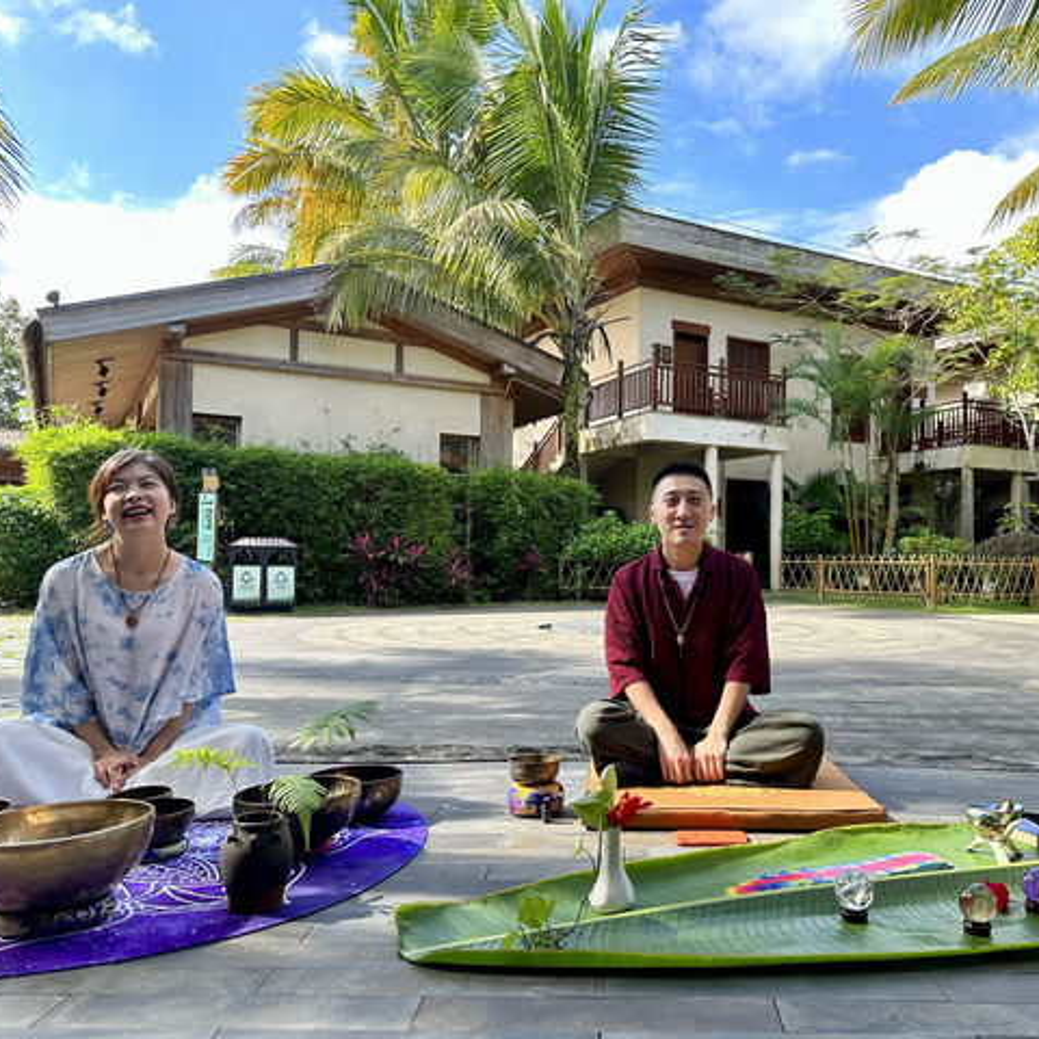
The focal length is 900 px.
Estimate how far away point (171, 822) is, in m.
2.711
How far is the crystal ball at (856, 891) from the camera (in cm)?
231.2
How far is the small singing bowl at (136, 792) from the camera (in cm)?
279.1
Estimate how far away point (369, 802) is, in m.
3.178
